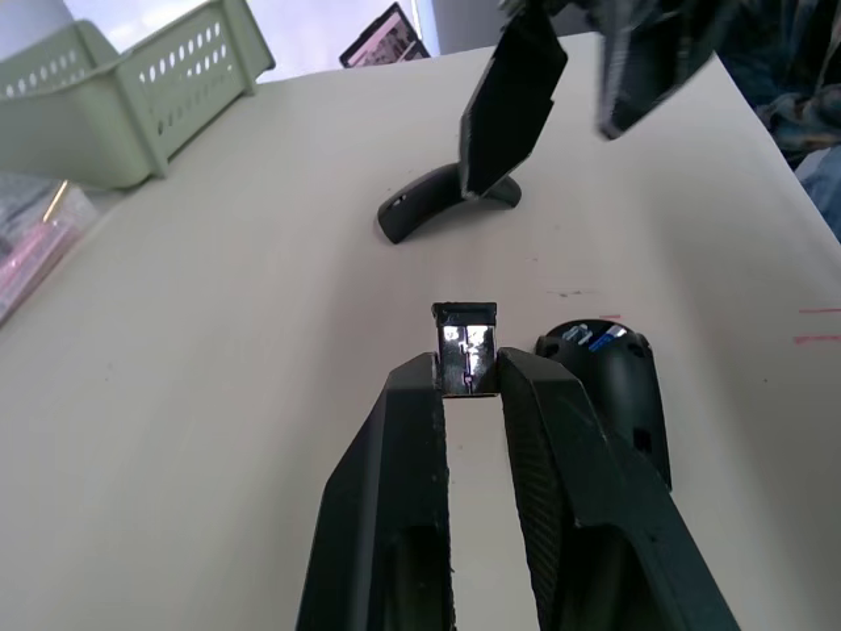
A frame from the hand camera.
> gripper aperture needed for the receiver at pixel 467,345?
Around 1.1 cm
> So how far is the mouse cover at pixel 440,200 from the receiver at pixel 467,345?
Around 29.4 cm
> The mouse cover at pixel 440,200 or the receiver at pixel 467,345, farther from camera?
The mouse cover
